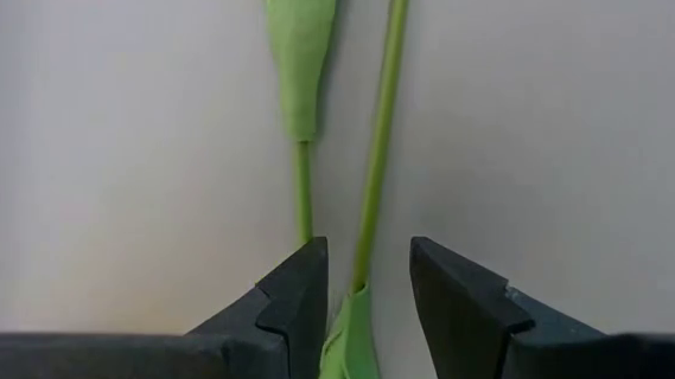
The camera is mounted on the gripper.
Give the depth of the green stem at pixel (380, 119) relative to the camera. Use cm. Answer in JSON.
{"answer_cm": 11.0}
Between pixel (153, 188) and the green stem at pixel (380, 119), what's the distance in cm? Answer in JSON.
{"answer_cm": 7.5}
How long would a straight line from pixel (112, 101) to pixel (452, 95) be in cm? Answer in JSON.
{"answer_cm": 10.2}
i need the depth for pixel (452, 95)
Use cm. Answer in JSON.
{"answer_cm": 10.7}
